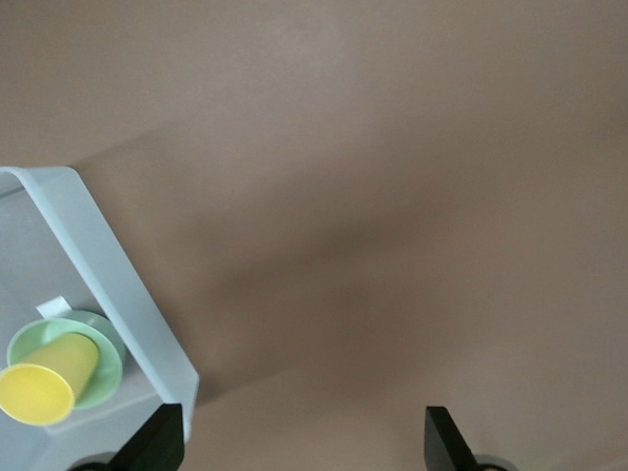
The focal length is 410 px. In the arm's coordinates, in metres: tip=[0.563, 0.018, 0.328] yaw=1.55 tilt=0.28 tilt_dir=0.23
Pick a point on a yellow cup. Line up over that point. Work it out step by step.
Yellow cup: pixel (45, 381)
Spot straight below the gripper: (301, 210)
Offset right in the image: about -0.271 m
Offset up in the image: about -0.146 m
Image right, in the arm's axes = (cos(yaw), sin(yaw)) = (cos(1.55), sin(1.55)) = (0.021, 1.000)
Image up, in the arm's axes = (-sin(yaw), cos(yaw)) = (-1.000, 0.021)
Move = offset right * image right + offset up * image up = -0.271 * (0.021, 1.000) + (-0.146) * (-1.000, 0.021) = (0.140, -0.274) m
Goal = tip + move = (0.563, 0.018) + (0.140, -0.274) = (0.703, -0.256) m
Length of the move = sqrt(0.140^2 + (-0.274)^2) = 0.308 m
Lined up already (within 0.02 m)? 0.308 >= 0.02, so no
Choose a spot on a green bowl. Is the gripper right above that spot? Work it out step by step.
Green bowl: pixel (109, 375)
Spot straight below the gripper: (301, 210)
Offset right in the image: about -0.244 m
Offset up in the image: about -0.188 m
Image right, in the arm's axes = (cos(yaw), sin(yaw)) = (cos(1.55), sin(1.55)) = (0.021, 1.000)
Image up, in the arm's axes = (-sin(yaw), cos(yaw)) = (-1.000, 0.021)
Move = offset right * image right + offset up * image up = -0.244 * (0.021, 1.000) + (-0.188) * (-1.000, 0.021) = (0.183, -0.248) m
Goal = tip + move = (0.563, 0.018) + (0.183, -0.248) = (0.746, -0.230) m
Length of the move = sqrt(0.183^2 + (-0.248)^2) = 0.308 m
Lined up (within 0.02 m)? 0.308 >= 0.02, so no
